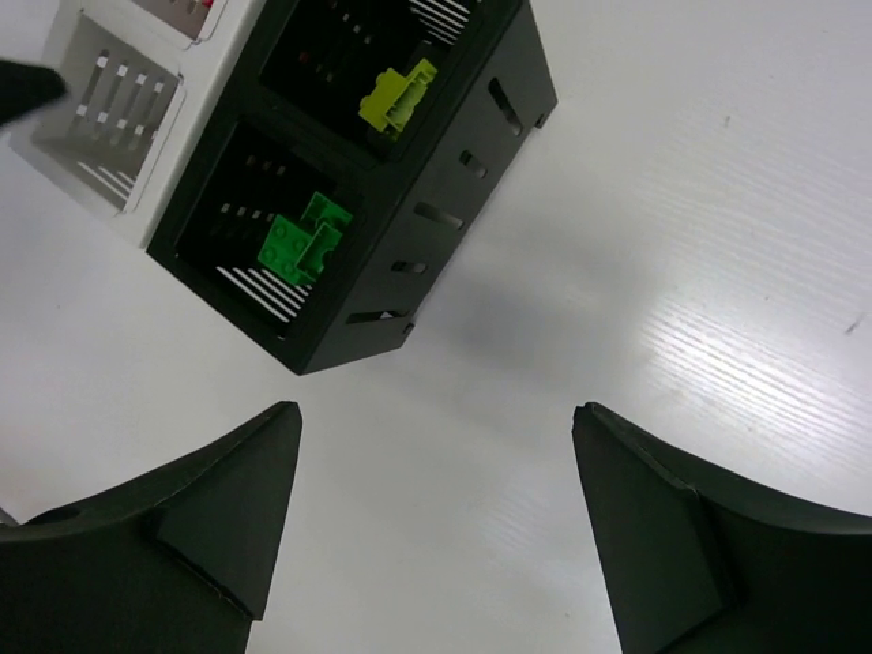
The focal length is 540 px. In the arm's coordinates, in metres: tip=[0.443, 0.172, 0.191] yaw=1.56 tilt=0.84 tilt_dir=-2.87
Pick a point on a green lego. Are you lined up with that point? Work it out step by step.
Green lego: at (388, 108)
Spot straight below the gripper: (534, 349)
Offset right in the picture ≈ -0.072 m
Offset up in the picture ≈ 0.138 m
Picture right, in the arm's axes = (cos(yaw), sin(yaw)) = (cos(1.56), sin(1.56)) = (0.011, 1.000)
Picture up, in the arm's axes = (-sin(yaw), cos(yaw)) = (-1.000, 0.011)
Move = offset right · picture right + offset up · picture up = -0.072 · (0.011, 1.000) + 0.138 · (-1.000, 0.011) = (-0.139, -0.070) m
Target = tip + move = (0.443, 0.172) + (-0.139, -0.070) = (0.304, 0.102) m
Distance to move = √((-0.139)² + (-0.070)²) = 0.156 m
Lined up (within 0.02 m)? 0.156 ≥ 0.02, so no
